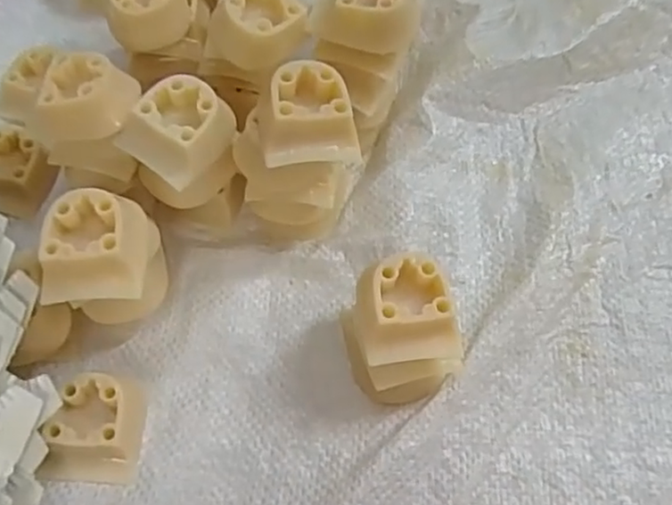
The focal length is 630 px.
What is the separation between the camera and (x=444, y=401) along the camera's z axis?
267 millimetres

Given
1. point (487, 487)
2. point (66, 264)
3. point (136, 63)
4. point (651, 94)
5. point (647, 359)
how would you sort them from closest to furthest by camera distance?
1. point (66, 264)
2. point (487, 487)
3. point (647, 359)
4. point (136, 63)
5. point (651, 94)

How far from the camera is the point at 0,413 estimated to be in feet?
0.75

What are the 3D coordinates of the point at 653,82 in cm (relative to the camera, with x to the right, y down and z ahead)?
(17.8, -9.5, 36.3)

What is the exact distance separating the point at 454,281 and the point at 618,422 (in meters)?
0.09

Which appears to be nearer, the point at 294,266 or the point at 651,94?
the point at 294,266

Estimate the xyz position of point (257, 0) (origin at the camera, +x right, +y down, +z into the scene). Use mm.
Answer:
(-35, -111, 279)

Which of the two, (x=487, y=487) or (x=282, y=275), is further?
(x=282, y=275)

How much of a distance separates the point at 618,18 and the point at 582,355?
19.5 centimetres

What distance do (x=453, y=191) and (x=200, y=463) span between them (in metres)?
0.17

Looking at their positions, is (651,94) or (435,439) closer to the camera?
(435,439)

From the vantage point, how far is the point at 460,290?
297 millimetres

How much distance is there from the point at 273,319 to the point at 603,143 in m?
0.20

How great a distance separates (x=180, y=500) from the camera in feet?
0.81

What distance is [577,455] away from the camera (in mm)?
266

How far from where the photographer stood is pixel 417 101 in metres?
0.33

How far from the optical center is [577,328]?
0.957ft

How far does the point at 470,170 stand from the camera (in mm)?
325

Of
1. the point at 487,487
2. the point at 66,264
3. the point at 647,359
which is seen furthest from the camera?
the point at 647,359

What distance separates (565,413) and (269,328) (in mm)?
134

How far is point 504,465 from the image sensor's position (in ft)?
0.86

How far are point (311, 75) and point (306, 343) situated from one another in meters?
0.12

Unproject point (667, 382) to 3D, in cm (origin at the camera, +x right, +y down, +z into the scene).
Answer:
(14.7, 5.8, 28.4)
